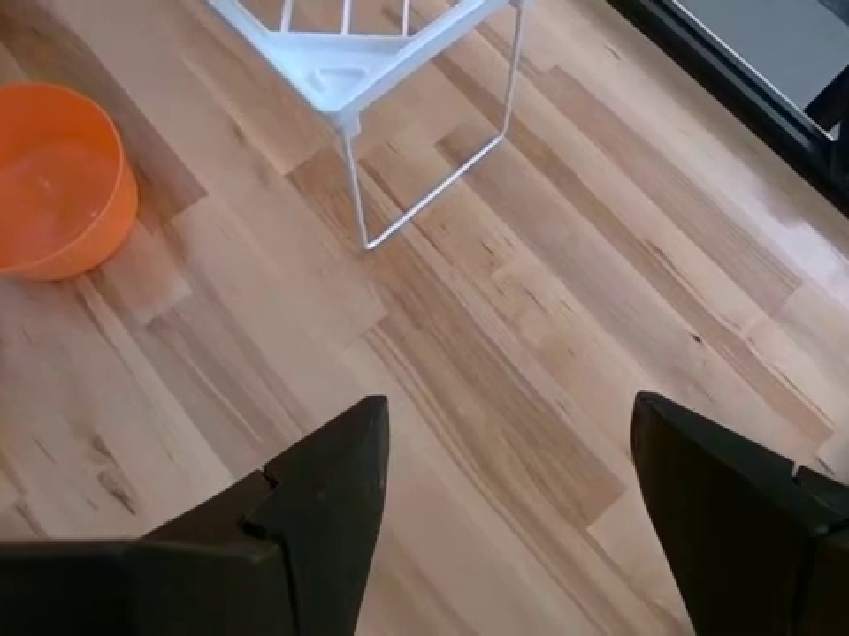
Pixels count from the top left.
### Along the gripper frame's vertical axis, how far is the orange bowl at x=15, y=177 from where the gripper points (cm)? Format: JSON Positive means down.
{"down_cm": -1.4}

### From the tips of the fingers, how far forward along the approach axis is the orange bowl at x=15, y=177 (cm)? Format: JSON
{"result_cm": 27.1}

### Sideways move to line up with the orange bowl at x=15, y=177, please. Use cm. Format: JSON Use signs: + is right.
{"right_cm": -29.5}

